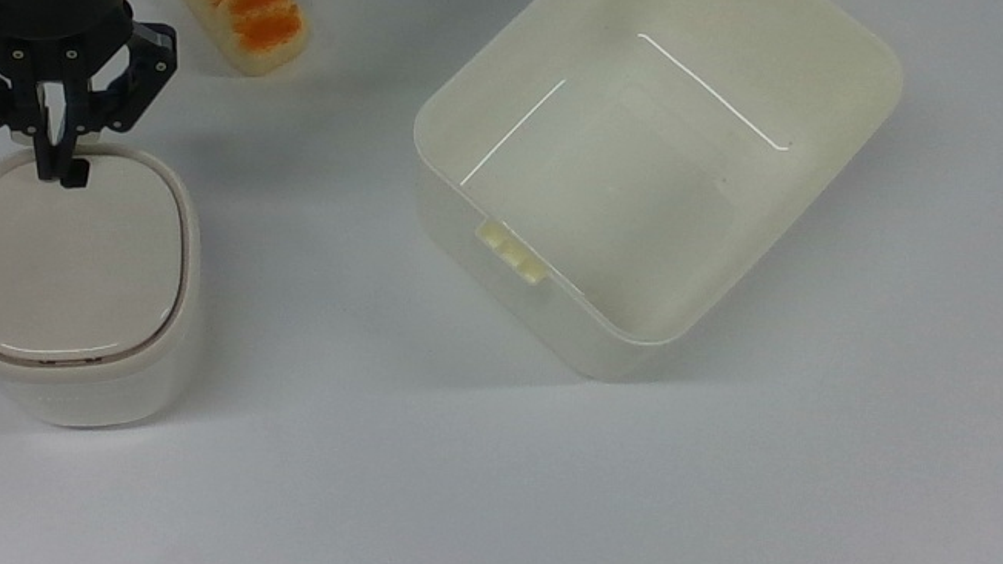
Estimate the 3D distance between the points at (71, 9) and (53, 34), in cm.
1.5
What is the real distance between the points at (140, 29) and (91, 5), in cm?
5.5
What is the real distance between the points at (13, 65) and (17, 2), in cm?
6.0
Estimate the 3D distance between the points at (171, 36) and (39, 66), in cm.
6.8
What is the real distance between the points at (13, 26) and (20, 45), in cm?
3.7
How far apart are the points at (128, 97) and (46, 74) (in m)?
0.043
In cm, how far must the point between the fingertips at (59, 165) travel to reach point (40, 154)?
2.5
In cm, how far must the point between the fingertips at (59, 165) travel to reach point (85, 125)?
5.0
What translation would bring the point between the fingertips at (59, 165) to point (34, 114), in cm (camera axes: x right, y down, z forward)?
-0.3, -2.8, -4.8
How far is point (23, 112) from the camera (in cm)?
70.2
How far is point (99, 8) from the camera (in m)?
0.637
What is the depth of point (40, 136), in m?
0.718
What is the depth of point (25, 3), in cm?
61.7
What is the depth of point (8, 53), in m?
0.661
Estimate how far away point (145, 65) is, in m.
0.690
